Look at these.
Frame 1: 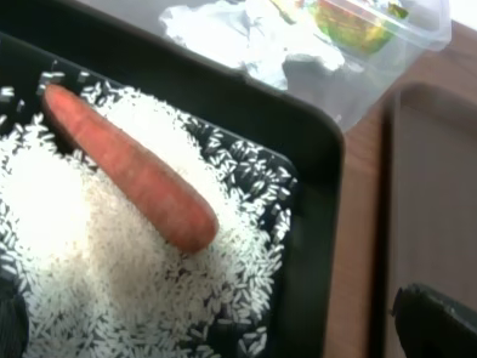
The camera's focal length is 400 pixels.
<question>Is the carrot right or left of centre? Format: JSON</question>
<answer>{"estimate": "left"}</answer>
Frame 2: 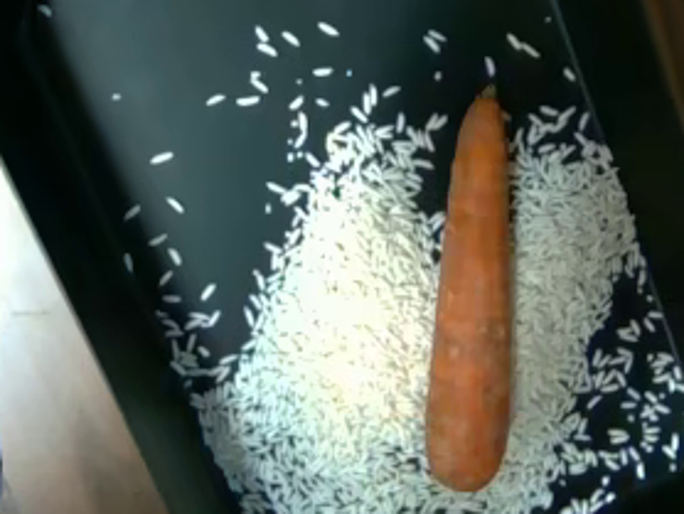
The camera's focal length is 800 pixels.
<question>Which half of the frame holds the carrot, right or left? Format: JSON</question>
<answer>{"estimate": "right"}</answer>
